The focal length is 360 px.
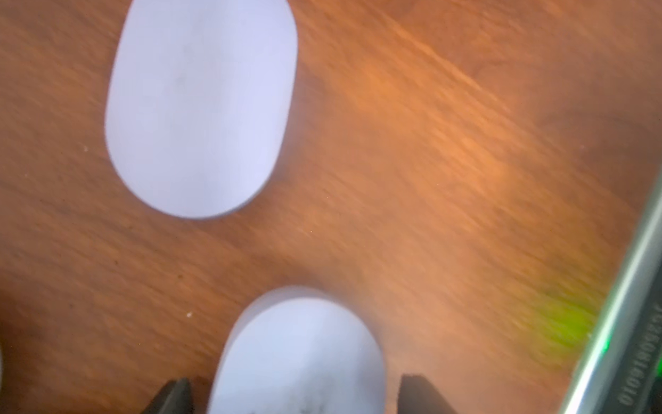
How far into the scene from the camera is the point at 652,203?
0.139 m

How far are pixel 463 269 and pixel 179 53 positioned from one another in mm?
104

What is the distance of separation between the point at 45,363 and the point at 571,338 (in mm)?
161

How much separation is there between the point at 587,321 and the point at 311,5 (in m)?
0.135

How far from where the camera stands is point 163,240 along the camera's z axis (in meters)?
0.099

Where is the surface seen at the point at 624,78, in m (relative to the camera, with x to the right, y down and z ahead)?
(0.107, -0.045, 0.139)

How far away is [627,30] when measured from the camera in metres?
0.140

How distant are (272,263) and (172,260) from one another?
1.12 inches

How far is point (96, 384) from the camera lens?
9.5 centimetres

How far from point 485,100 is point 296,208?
7.4 cm

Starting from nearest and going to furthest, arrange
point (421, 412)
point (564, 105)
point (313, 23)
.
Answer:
1. point (421, 412)
2. point (313, 23)
3. point (564, 105)

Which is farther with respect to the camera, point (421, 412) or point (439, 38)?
point (439, 38)

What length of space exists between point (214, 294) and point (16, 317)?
0.052 meters

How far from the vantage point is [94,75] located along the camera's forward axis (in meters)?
0.096

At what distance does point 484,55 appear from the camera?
12.6 centimetres

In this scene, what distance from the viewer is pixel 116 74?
0.079 metres

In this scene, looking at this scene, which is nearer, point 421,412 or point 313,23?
point 421,412

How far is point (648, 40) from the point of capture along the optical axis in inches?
5.58

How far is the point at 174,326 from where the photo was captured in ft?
0.328

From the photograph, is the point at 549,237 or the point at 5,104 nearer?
the point at 5,104

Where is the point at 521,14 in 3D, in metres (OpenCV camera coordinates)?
(0.066, -0.064, 0.129)

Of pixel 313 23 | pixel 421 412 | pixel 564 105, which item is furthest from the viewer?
pixel 564 105

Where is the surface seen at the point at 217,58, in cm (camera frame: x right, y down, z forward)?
(-2.8, -3.4, 8.4)
